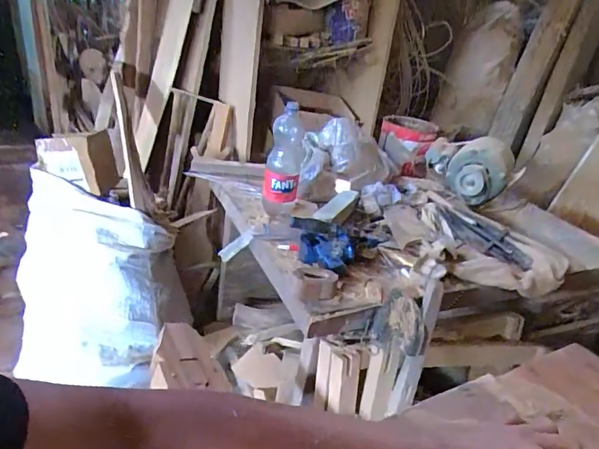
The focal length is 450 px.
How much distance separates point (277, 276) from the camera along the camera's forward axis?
3.001 ft

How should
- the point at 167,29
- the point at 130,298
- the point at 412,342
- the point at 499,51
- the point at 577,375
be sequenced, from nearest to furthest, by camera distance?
the point at 577,375
the point at 412,342
the point at 130,298
the point at 167,29
the point at 499,51

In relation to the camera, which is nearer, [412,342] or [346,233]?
[412,342]

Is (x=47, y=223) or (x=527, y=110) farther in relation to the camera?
(x=527, y=110)

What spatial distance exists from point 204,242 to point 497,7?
1677 millimetres

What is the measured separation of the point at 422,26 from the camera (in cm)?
145.0

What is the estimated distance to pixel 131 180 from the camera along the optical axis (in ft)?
3.86

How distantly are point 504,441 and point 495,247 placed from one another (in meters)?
0.72

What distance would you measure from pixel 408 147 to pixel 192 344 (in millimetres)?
837

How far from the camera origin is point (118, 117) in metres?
1.15

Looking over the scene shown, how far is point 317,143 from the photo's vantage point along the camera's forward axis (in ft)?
4.20

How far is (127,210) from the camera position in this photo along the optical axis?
1.10m

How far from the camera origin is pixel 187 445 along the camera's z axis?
1.175ft

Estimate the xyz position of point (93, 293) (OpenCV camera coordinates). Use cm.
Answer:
(-50.7, 17.1, 112.0)

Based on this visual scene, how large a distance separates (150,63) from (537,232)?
1511 mm

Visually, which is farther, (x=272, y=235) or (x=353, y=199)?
(x=353, y=199)

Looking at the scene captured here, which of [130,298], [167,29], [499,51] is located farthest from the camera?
[499,51]

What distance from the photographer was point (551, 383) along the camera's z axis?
0.53 m

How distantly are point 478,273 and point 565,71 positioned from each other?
1537 mm

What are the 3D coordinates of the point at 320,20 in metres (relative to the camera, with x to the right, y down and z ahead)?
(0.062, -0.597, 1.328)

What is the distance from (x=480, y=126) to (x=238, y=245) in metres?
1.69

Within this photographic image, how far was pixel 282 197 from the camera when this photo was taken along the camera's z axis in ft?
3.51

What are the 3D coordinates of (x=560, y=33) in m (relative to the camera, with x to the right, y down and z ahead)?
(1.073, -0.787, 1.867)
